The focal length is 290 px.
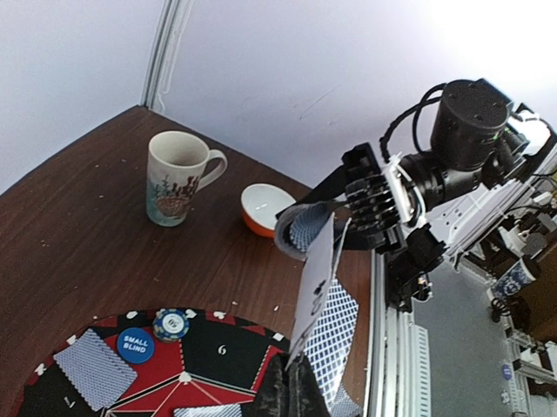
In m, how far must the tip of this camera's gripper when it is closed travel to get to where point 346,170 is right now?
0.18

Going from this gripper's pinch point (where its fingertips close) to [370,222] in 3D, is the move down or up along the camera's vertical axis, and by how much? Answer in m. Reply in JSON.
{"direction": "up", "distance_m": 0.049}

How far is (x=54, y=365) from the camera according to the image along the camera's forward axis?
9.53 inches

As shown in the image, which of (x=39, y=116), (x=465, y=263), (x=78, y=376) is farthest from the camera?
(x=465, y=263)

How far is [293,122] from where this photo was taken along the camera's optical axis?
69.8 centimetres

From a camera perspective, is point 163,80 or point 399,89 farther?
point 163,80

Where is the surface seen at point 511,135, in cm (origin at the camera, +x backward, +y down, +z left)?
(-24.6, -8.8, -24.3)

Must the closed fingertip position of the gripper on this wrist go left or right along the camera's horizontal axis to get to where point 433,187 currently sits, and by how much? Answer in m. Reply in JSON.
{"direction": "right", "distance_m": 0.131}

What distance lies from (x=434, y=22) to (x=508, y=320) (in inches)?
34.21

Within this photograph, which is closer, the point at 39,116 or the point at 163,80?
the point at 39,116

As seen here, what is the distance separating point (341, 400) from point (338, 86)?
626 millimetres

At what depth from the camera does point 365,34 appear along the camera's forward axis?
21.18 inches

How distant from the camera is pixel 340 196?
24.9 centimetres

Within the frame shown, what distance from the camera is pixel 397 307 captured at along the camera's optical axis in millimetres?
557

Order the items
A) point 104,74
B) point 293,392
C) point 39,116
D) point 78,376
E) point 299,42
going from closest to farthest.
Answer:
point 293,392 → point 78,376 → point 39,116 → point 104,74 → point 299,42

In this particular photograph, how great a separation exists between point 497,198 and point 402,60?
44.8 centimetres

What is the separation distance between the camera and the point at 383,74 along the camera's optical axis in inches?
22.94

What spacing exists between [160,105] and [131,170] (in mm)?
321

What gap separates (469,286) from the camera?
74.3cm

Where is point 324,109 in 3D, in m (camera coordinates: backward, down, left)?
(-0.662, -0.258, -0.088)

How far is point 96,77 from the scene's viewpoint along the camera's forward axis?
0.47m

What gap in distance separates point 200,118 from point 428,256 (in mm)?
657

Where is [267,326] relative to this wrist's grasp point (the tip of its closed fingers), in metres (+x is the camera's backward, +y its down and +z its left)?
(-0.328, 0.113, 0.030)

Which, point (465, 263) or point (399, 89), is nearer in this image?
point (399, 89)

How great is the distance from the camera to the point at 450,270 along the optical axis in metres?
0.75

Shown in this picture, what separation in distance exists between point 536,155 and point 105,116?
880mm

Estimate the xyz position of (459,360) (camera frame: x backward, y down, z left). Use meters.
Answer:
(-0.518, 0.319, -0.383)
